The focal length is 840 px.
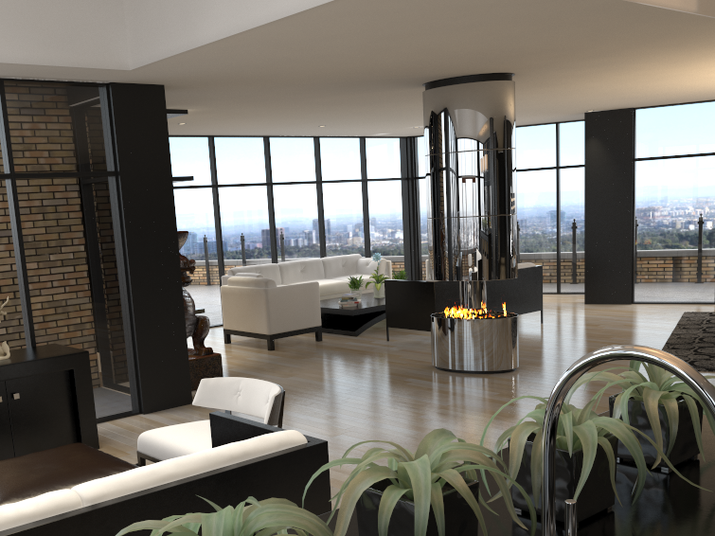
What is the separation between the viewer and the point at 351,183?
1403 cm

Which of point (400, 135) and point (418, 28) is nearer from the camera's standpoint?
point (418, 28)

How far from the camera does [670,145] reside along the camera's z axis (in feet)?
39.3

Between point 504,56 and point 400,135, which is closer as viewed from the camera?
point 504,56

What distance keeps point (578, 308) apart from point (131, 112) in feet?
24.6

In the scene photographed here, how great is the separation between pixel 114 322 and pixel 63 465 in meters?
3.01

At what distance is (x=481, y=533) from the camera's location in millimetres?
1510

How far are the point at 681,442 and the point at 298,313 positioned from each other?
8.44 metres

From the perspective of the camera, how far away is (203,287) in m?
12.1

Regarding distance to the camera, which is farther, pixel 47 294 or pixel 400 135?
pixel 400 135

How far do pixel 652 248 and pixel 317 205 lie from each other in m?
5.06

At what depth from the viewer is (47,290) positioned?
6.54 meters

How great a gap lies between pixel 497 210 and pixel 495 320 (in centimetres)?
101

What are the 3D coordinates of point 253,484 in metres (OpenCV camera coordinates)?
(-0.39, 0.81, 3.05)

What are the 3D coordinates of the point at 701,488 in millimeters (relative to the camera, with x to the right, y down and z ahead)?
(631, 405, 1531)

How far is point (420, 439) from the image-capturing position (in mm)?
5862

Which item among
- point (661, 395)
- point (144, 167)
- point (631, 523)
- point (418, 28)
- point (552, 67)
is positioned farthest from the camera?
point (552, 67)

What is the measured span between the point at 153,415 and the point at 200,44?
310 cm

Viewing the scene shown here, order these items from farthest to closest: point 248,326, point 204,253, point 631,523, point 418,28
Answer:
point 204,253 > point 248,326 > point 418,28 > point 631,523

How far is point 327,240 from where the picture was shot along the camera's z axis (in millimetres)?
13695

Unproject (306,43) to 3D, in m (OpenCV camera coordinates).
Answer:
(-0.34, -1.48, 5.74)

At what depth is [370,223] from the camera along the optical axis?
14.3 meters

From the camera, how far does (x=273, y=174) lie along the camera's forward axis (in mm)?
12946
